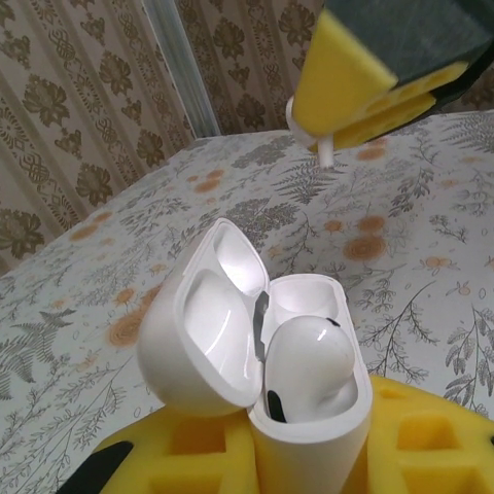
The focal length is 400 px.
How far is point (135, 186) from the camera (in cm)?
66.1
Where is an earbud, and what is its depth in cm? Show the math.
Location: (311, 355)
Opposite edges: (265, 370), (353, 367)
Apparent size = √((353 - 265)² + (370 - 367)²) = 88 px
Physical size ≈ 1.5 cm
Depth = focal length · physical size / apparent size = 400 · 1.5 / 88 = 6.8 cm
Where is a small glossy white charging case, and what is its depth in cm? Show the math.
Location: (205, 318)
Opposite edges: (152, 304), (369, 425)
Apparent size = √((369 - 152)² + (425 - 304)²) = 248 px
Physical size ≈ 3.8 cm
Depth = focal length · physical size / apparent size = 400 · 3.8 / 248 = 6.1 cm
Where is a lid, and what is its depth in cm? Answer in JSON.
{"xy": [223, 282], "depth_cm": 8.2}
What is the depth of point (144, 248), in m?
0.47
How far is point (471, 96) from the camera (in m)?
0.63
